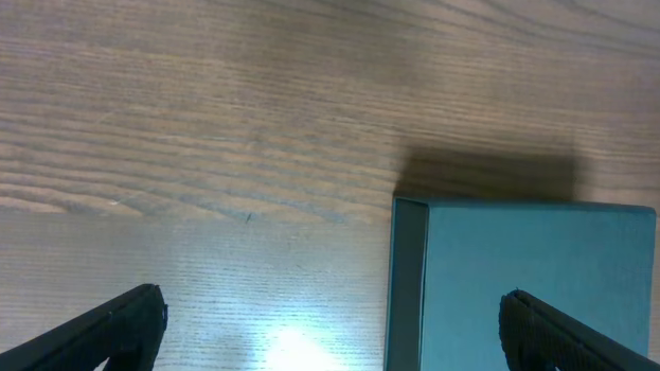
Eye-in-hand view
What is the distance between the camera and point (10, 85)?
283 millimeters
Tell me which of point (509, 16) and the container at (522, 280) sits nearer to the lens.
the container at (522, 280)
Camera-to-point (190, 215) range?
307 millimeters
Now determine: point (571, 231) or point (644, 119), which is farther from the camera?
point (644, 119)
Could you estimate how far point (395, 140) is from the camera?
332 millimeters
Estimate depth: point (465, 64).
340 millimeters
